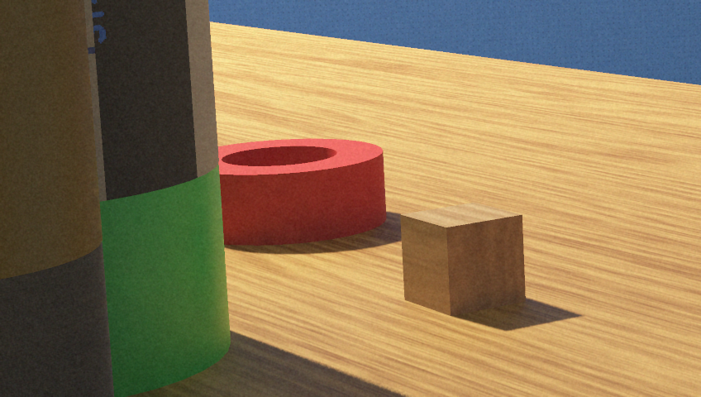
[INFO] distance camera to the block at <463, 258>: 46.9 cm
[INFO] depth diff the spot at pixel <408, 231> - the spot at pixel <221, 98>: -36.0 cm
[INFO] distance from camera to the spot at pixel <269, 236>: 55.5 cm
